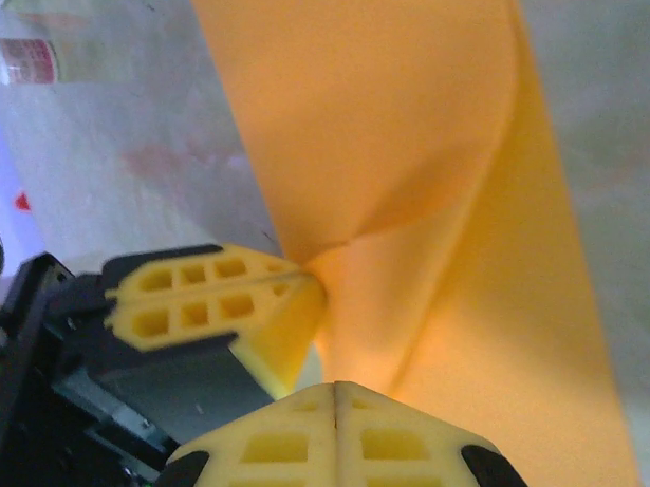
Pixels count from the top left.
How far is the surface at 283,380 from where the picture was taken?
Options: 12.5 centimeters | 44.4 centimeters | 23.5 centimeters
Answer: 12.5 centimeters
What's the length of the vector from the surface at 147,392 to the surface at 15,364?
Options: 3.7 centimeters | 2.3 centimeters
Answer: 3.7 centimeters
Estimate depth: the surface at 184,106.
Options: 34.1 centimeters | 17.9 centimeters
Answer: 17.9 centimeters
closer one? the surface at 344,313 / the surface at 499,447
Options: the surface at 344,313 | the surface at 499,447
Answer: the surface at 499,447
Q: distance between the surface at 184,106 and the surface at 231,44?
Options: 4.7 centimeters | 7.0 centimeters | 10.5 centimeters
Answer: 4.7 centimeters
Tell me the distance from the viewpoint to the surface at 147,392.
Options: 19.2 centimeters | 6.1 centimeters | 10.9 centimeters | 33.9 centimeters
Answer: 10.9 centimeters
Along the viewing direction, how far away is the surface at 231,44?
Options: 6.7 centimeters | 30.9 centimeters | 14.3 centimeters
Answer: 14.3 centimeters
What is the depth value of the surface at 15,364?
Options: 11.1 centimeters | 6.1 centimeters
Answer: 11.1 centimeters
